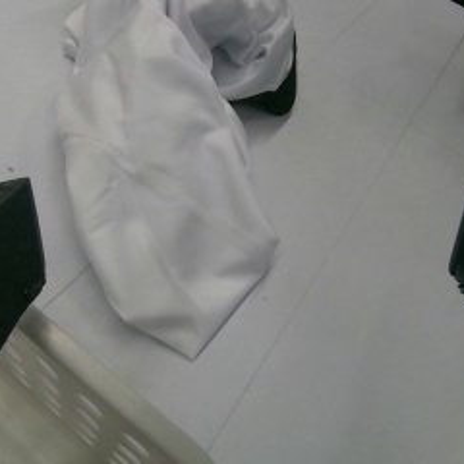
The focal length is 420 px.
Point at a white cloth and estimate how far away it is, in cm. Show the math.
Pixel: (178, 238)
Edges: (67, 166), (248, 180)
Apparent span = sqrt((248 - 67)^2 + (180 - 166)^2) = 182 px
True span: about 8.5 cm
Depth = focal length * true span / apparent span = 420 * 8.5 / 182 = 19.6 cm
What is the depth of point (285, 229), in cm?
24.0
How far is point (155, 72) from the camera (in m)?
0.20
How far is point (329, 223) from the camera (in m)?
0.25
